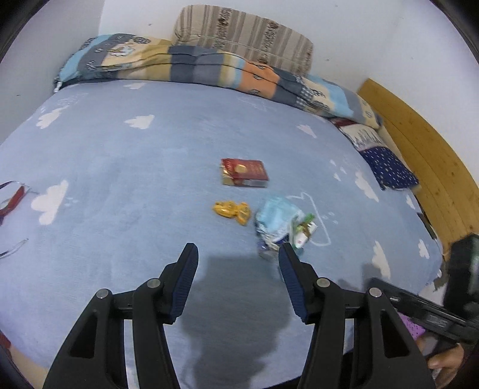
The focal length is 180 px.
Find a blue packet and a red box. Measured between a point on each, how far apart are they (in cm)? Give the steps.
Blue packet: pixel (275, 223), depth ~ 25.5 cm
Red box: pixel (244, 173), depth ~ 33.7 cm
Difference in the image plane ~ 9.3 cm
Depth difference = 33.7 - 25.5 = 8.2 cm
Straight-line distance = sqrt(difference in the image plane**2 + depth difference**2) = sqrt(9.3**2 + 8.2**2) = 12.4 cm
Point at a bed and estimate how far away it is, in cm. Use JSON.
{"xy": [150, 168], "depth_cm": 30.7}
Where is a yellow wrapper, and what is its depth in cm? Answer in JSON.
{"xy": [232, 211], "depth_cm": 29.0}
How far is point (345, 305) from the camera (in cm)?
6.1
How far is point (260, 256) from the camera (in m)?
0.266
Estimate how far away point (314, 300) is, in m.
0.067
